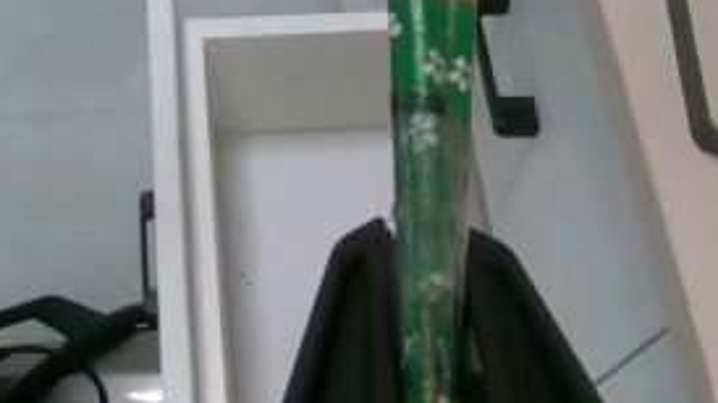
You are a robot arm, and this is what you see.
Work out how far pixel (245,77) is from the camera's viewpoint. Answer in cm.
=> around 70.3 cm
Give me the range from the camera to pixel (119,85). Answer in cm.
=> around 121.1 cm
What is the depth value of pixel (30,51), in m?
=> around 1.246 m
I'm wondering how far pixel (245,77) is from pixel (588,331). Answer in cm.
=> around 40.6 cm
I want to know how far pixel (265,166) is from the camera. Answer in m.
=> around 0.754 m
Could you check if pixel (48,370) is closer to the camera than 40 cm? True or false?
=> false
